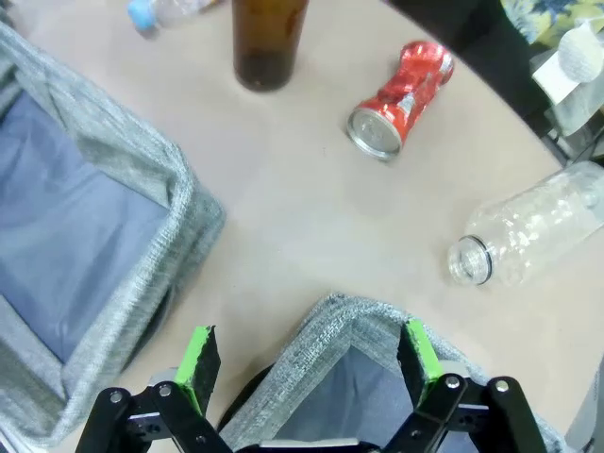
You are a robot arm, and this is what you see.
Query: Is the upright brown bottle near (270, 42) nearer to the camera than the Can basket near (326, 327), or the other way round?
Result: The Can basket.
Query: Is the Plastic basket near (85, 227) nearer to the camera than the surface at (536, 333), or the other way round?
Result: The Plastic basket near (85, 227).
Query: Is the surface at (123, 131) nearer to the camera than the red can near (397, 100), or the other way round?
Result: The surface at (123, 131).
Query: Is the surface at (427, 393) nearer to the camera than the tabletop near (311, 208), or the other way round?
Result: The surface at (427, 393).
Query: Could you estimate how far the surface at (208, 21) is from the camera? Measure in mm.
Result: Approx. 293 millimetres.
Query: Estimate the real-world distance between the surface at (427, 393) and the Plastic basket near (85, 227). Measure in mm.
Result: Approx. 271 millimetres.
